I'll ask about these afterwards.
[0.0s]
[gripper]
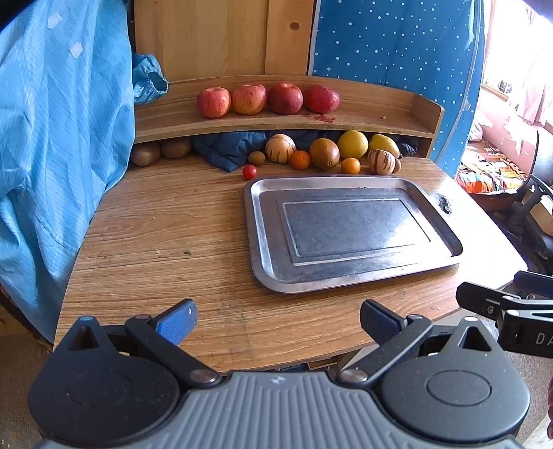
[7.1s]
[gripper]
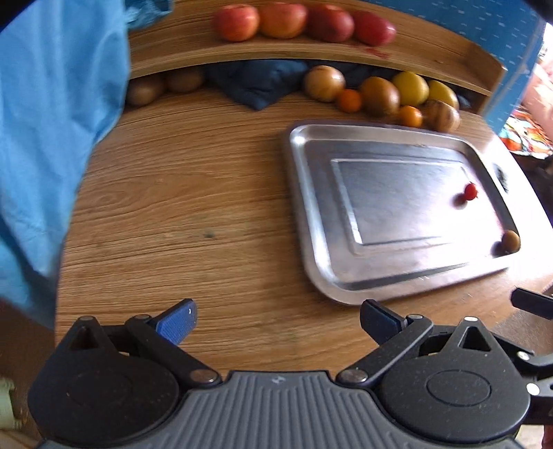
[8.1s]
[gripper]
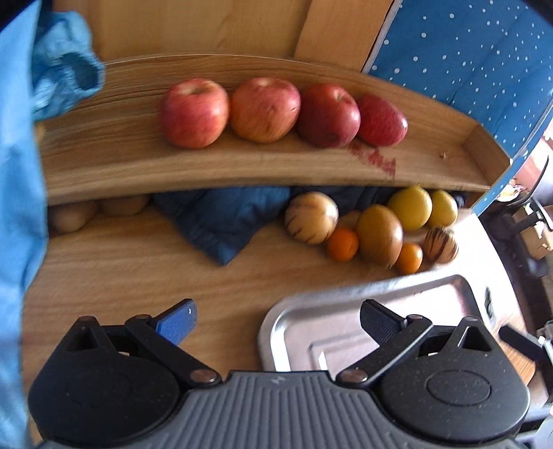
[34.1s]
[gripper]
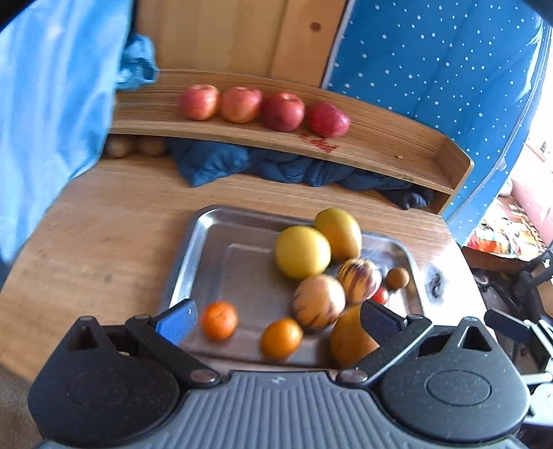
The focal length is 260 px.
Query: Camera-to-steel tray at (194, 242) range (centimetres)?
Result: 27
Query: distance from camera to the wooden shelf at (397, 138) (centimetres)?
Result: 44
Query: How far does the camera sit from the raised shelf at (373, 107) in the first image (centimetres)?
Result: 52
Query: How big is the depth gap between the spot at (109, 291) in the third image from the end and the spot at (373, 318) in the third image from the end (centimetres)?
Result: 8
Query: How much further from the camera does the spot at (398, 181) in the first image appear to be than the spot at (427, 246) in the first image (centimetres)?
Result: 10
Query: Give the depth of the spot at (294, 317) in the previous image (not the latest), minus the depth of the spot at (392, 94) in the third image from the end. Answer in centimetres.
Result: -5
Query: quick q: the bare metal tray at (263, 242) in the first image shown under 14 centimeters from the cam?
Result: no
